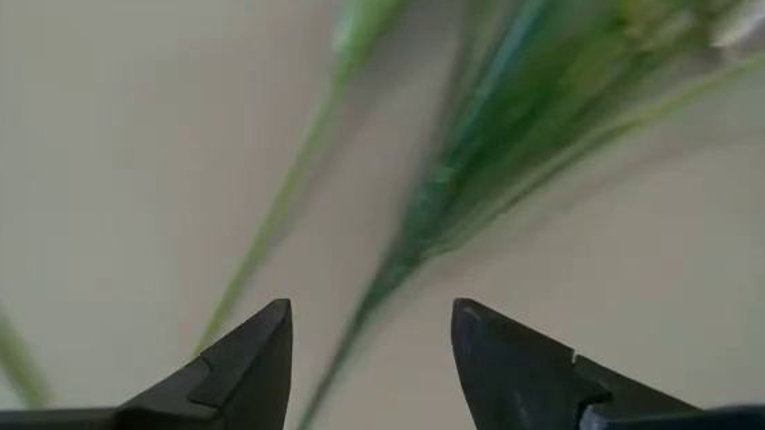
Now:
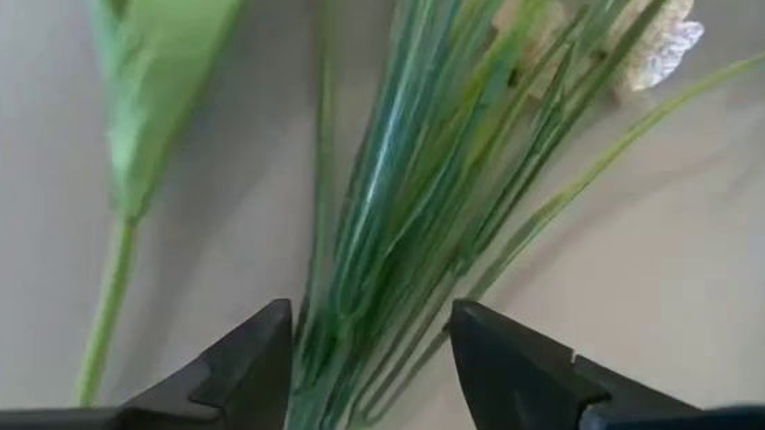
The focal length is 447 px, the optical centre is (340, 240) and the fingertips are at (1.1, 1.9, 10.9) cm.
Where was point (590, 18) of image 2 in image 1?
out of view
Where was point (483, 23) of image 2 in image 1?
out of view
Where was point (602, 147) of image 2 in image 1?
[681, 92]
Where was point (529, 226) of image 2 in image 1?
[598, 146]
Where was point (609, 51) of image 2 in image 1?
[716, 12]
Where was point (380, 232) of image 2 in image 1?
[485, 118]
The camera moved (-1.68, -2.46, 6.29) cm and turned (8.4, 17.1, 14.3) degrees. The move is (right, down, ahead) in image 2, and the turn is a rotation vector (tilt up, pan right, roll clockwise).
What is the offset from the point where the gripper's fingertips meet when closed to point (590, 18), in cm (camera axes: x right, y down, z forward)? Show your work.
Match in image 1: out of view, so can't triangulate
Depth ≈ 11.3 cm
Right of the camera = (x - centre x) * depth / focal length = (590 - 340) * 11.3 / 447 = 6.3 cm
Down from the camera = (y - centre y) * depth / focal length = (18 - 240) * 11.3 / 447 = -5.6 cm
From the fingertips = (right, down, depth) - fingertips = (6.3, -5.6, 11.3) - (1.1, 1.9, 10.9) = (5.2, -7.5, 0.4) cm
Between the fingers? no
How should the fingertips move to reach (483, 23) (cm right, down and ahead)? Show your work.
Match in image 1: out of view, so can't triangulate
Depth ≈ 10.6 cm
Right of the camera = (x - centre x) * depth / focal length = (483 - 340) * 10.6 / 447 = 3.4 cm
Down from the camera = (y - centre y) * depth / focal length = (23 - 240) * 10.6 / 447 = -5.1 cm
From the fingertips = (right, down, depth) - fingertips = (3.4, -5.1, 10.6) - (1.1, 1.9, 10.9) = (2.3, -7.0, -0.3) cm
Between the fingers? no
